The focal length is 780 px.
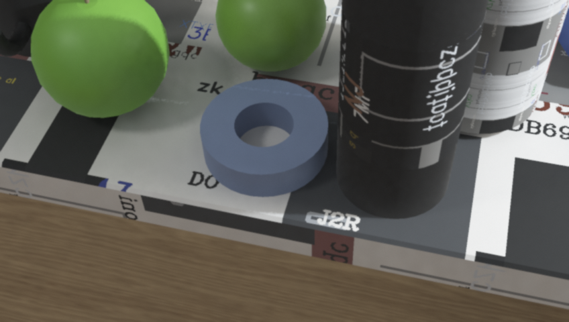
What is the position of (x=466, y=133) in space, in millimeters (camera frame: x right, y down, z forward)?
(101, -15, 431)

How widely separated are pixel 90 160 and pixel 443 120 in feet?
0.644

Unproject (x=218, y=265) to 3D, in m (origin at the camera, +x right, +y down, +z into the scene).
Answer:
(-0.125, 0.199, 1.467)

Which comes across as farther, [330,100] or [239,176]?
[330,100]

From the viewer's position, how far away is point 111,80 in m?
0.403

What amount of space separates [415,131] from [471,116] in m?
0.081

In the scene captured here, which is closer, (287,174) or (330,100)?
(287,174)

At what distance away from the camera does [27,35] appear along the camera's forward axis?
1.503 ft

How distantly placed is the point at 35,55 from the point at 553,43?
0.877ft

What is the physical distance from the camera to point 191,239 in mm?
1507

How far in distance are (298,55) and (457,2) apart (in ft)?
0.522

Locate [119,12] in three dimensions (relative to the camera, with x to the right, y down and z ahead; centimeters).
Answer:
(-8.6, -7.7, 40.4)

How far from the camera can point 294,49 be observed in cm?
43.4

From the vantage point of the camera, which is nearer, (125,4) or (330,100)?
(125,4)

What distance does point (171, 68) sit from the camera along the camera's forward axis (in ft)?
1.547

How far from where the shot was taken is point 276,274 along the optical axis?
4.759 ft

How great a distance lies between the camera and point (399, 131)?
344 millimetres

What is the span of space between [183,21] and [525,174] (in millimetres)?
233

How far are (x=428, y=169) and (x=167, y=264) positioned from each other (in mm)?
1157

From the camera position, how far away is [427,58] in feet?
1.017

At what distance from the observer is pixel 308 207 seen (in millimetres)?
402
